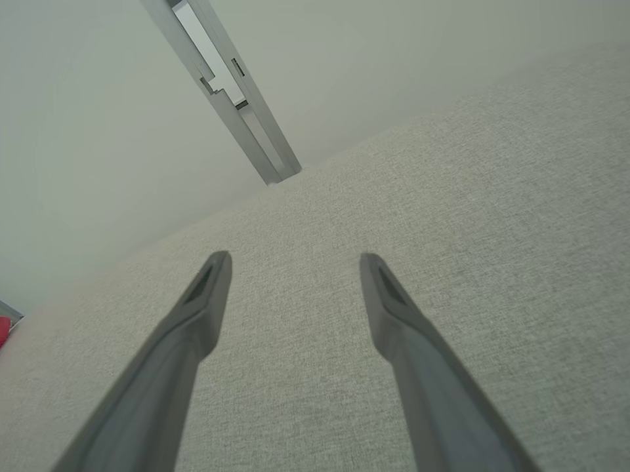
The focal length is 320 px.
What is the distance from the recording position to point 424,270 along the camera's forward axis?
0.22m

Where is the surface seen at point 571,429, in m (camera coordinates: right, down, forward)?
(0.105, 0.079, 0.138)

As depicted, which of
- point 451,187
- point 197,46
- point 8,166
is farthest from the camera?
point 8,166

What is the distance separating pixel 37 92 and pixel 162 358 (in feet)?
2.63

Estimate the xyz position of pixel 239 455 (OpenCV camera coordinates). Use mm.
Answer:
(-44, 128, 184)

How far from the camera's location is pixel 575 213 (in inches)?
8.05

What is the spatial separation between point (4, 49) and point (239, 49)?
449 mm

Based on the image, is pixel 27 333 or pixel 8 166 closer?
pixel 27 333

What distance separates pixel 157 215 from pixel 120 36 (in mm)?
393

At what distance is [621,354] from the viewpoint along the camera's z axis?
0.15m

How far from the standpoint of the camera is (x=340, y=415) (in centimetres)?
17.8

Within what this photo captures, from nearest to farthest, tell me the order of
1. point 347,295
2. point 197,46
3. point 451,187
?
point 347,295 < point 451,187 < point 197,46

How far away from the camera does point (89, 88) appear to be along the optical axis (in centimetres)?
59.1

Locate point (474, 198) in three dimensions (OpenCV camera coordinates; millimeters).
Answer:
(116, -27, 246)

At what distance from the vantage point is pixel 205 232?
0.41m

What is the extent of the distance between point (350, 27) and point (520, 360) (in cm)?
59.7

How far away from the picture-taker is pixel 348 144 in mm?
703

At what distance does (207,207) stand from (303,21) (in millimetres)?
447

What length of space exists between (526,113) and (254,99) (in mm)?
482

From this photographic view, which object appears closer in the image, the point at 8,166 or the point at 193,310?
the point at 193,310

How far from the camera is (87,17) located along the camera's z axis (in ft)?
1.72

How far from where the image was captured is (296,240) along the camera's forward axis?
0.985ft

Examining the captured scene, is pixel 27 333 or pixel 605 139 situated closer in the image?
pixel 605 139
